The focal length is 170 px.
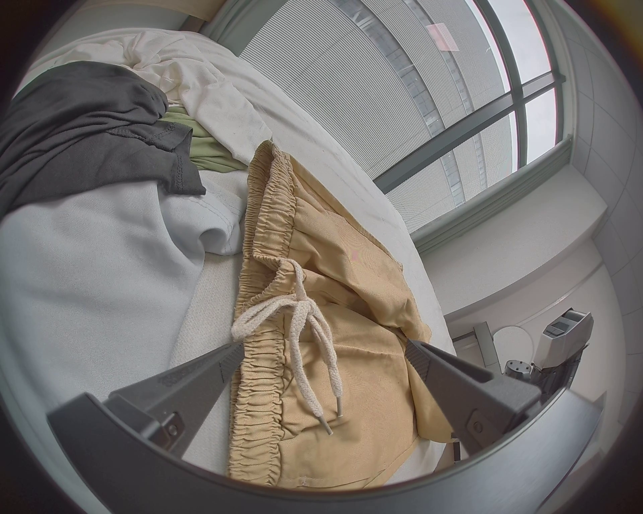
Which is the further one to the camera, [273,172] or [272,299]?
[273,172]

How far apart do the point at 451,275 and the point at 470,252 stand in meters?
0.334

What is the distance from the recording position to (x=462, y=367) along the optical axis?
5.1cm

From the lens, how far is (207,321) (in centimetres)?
9.6

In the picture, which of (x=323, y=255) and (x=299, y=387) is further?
(x=323, y=255)

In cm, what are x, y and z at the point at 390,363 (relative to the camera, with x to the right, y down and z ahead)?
(9.7, 14.8, 20.8)

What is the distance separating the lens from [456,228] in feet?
5.122

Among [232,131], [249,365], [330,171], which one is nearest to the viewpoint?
[249,365]

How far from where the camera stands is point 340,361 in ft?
0.502

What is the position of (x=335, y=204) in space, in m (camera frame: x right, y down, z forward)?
(0.025, -0.089, 0.285)

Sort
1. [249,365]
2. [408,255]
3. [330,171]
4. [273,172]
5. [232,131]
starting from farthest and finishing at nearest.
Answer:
[408,255], [330,171], [232,131], [273,172], [249,365]

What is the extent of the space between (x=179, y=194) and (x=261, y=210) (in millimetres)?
62

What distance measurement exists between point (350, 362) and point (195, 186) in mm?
212

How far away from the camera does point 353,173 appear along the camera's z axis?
2.147 feet

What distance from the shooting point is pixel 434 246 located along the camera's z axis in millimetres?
1785

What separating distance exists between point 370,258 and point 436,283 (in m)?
1.884

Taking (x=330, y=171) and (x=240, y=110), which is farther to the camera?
(x=330, y=171)

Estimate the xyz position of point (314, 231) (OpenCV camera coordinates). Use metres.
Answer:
(-0.005, -0.021, 0.142)

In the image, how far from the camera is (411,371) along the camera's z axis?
231 mm

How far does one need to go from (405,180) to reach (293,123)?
45.64 inches

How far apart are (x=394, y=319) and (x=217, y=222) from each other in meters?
0.231

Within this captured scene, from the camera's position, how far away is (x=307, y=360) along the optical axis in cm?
11.6

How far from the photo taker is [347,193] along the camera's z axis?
1.448 feet
